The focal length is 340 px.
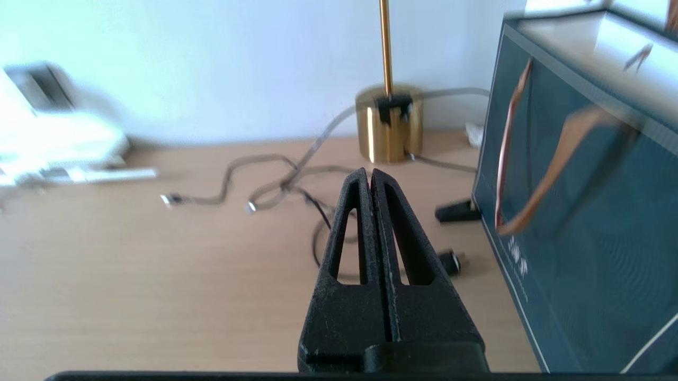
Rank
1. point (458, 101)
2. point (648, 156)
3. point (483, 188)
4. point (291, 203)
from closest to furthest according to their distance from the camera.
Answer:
point (648, 156), point (483, 188), point (291, 203), point (458, 101)

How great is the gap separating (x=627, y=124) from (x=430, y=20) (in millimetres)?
453

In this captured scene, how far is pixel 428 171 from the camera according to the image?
60.1 cm

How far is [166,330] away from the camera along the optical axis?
15.79 inches

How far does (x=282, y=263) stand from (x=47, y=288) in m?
0.328

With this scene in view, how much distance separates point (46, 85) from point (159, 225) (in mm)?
408

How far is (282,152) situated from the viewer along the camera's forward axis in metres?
0.696

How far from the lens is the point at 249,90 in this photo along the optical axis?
2.208 feet

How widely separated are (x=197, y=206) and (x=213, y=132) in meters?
0.215

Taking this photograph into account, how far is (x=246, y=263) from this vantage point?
18.55 inches

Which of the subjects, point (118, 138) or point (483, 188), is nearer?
point (483, 188)

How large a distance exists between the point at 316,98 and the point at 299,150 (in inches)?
4.28

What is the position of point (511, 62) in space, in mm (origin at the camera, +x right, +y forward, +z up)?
(178, 353, 132)

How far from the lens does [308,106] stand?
27.25 inches

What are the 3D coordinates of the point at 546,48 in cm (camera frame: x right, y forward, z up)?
(17.7, 29.1, 12.2)

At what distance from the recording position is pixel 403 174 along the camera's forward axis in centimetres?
60.2

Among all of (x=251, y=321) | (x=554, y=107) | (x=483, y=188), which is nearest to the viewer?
(x=554, y=107)

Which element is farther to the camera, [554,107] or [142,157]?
[142,157]

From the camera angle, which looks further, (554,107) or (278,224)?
(278,224)

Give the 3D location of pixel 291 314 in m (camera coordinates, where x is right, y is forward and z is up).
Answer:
(-0.058, 0.404, -0.146)

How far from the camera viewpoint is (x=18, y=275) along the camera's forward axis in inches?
19.49

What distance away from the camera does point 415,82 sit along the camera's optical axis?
2.143 feet

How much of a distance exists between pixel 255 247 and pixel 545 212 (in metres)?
0.365
